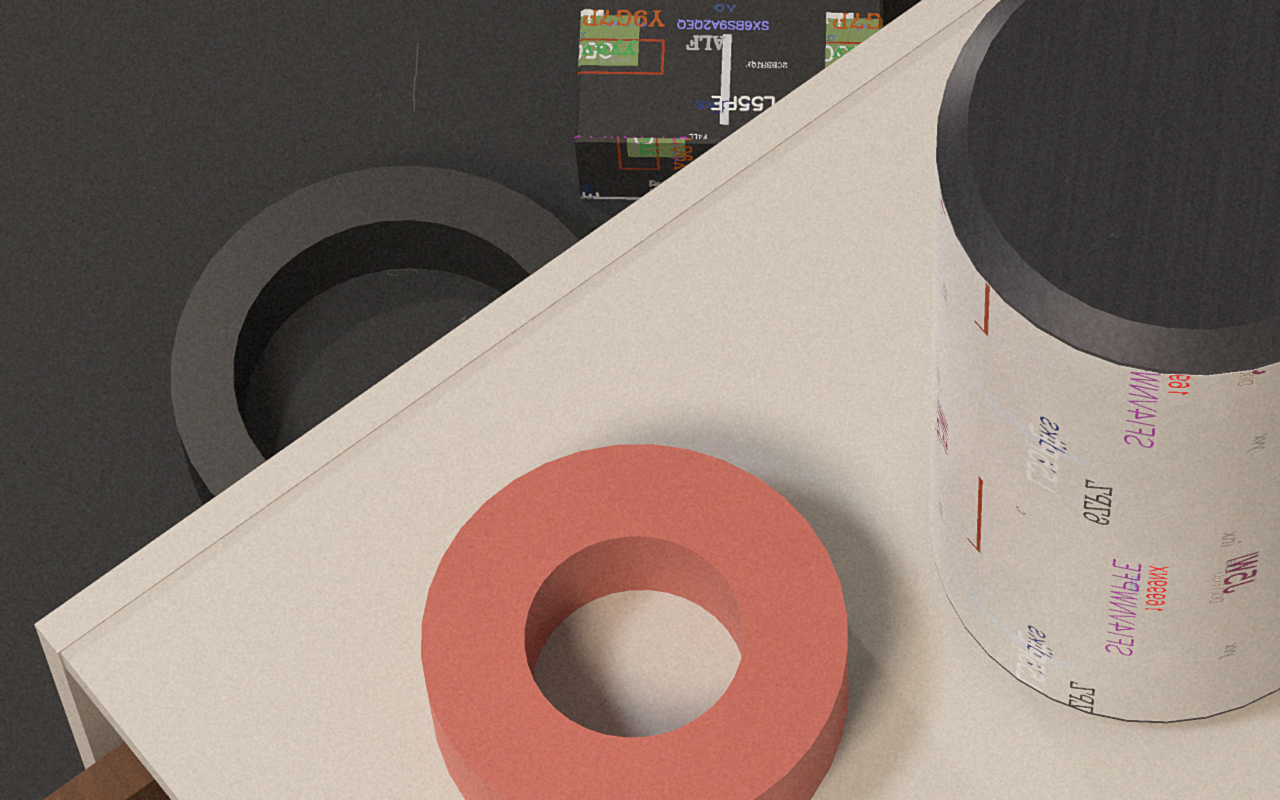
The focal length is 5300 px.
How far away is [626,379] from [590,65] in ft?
1.456

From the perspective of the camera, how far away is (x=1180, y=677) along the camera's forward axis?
0.762m

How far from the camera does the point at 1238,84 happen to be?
0.689m

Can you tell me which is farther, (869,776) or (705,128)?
(705,128)

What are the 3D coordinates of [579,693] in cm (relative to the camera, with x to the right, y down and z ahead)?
(-0.9, 4.4, 78.7)

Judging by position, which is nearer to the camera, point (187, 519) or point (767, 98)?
point (187, 519)

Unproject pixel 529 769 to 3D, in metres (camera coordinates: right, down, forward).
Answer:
(-0.016, 0.053, 0.761)

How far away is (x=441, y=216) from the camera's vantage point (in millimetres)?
1237

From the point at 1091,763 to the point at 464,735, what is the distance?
0.305 ft

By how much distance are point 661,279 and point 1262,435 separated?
0.148 meters

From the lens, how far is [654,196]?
823 mm

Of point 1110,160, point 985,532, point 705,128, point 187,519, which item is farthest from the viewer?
point 705,128

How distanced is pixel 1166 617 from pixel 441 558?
109 mm

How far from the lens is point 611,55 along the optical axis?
1.248 meters

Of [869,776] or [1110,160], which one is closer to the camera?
[1110,160]

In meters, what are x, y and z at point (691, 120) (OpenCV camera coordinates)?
(0.012, -0.065, 1.239)

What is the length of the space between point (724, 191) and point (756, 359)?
0.030 m

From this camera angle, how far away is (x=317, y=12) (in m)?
1.291

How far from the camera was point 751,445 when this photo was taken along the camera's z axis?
804 millimetres

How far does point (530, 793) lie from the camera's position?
760 mm

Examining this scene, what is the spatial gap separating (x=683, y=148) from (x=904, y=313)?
430mm

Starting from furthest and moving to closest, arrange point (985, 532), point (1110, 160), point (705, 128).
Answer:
point (705, 128) → point (985, 532) → point (1110, 160)

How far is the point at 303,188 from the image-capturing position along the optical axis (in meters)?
1.242
